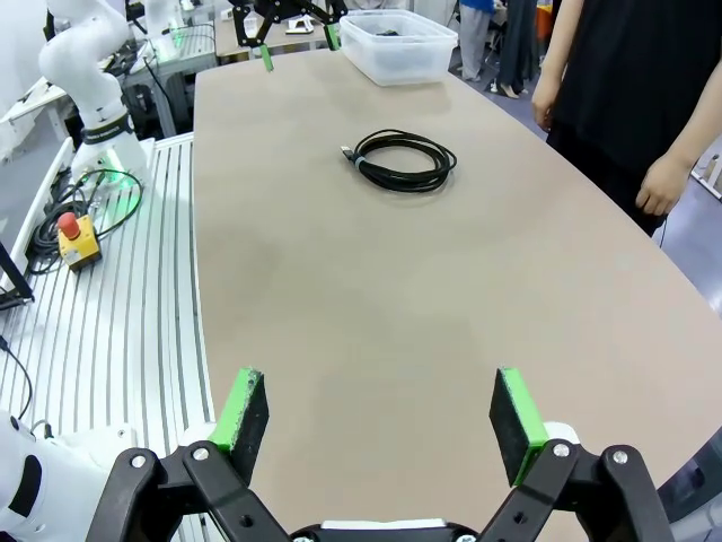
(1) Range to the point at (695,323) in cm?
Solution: approx. 39.0 cm
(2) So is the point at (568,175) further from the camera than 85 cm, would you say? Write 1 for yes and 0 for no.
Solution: 0
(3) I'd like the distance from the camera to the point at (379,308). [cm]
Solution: approx. 41.4 cm
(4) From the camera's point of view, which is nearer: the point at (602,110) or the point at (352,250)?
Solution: the point at (352,250)
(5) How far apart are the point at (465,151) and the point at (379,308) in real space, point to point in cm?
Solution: approx. 35.2 cm
